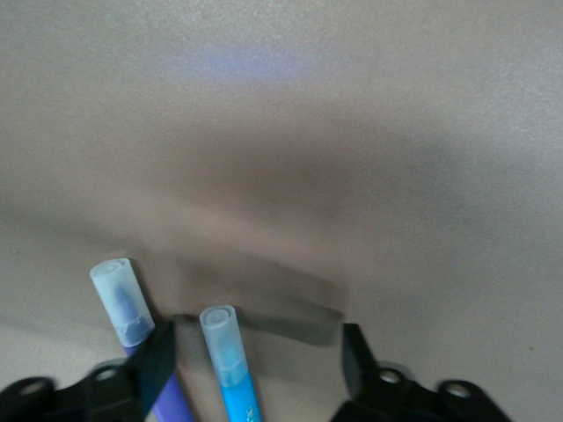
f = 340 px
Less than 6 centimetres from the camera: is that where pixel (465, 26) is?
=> No
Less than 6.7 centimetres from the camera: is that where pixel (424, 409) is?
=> No
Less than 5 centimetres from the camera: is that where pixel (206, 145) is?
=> No
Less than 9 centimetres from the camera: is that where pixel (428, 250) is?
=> No
